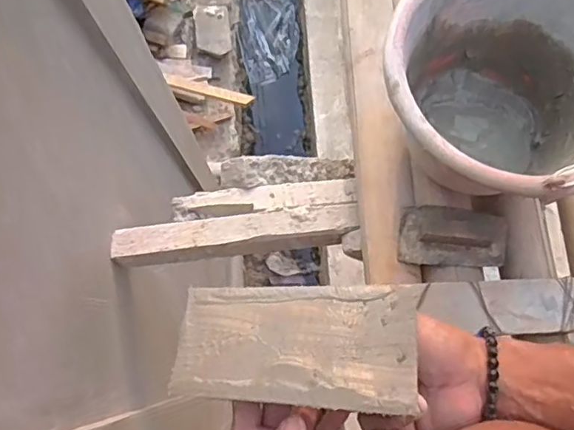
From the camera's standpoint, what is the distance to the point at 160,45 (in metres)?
1.96

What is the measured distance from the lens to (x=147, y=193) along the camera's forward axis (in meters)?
0.88

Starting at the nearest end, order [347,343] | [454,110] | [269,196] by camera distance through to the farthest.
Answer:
[347,343], [454,110], [269,196]

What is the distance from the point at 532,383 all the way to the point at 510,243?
26.9 centimetres

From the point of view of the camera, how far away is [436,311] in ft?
1.85

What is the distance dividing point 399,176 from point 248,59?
1926 mm

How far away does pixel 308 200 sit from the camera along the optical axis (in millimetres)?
703

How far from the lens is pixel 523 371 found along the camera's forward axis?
14.81 inches

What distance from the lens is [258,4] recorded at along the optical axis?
8.151ft

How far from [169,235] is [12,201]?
0.24 m

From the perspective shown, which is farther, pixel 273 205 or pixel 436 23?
pixel 273 205

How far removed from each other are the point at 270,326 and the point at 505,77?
0.43m

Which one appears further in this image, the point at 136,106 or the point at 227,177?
the point at 136,106

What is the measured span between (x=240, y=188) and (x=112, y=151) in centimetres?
16.7

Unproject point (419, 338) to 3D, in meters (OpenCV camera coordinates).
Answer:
(0.091, 0.085, 0.385)

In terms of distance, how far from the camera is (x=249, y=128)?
2.42m

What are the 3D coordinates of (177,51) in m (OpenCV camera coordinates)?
(-0.390, -0.584, 2.013)

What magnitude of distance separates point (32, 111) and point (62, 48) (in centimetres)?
10.1

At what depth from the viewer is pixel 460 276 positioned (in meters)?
0.62

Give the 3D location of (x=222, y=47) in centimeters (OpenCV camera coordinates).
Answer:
(-22.9, -59.7, 200.5)

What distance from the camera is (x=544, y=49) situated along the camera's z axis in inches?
23.14

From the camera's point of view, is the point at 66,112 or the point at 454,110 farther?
the point at 454,110

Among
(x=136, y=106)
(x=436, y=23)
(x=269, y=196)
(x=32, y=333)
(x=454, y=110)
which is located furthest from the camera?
(x=136, y=106)
